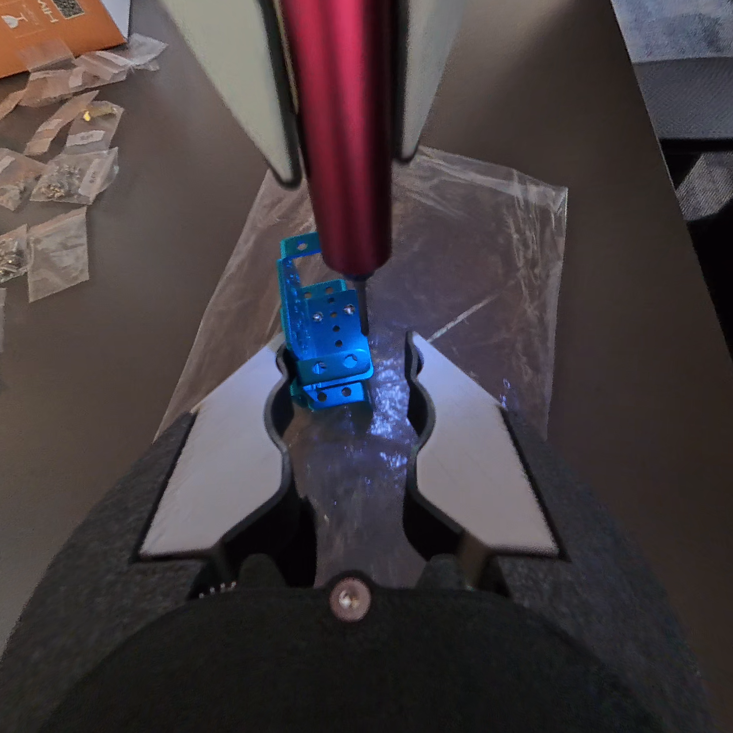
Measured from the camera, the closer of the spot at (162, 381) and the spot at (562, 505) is the spot at (562, 505).
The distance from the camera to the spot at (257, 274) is 20 centimetres.
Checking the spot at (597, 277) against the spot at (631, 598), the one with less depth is the spot at (631, 598).
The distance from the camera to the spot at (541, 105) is 22 centimetres.
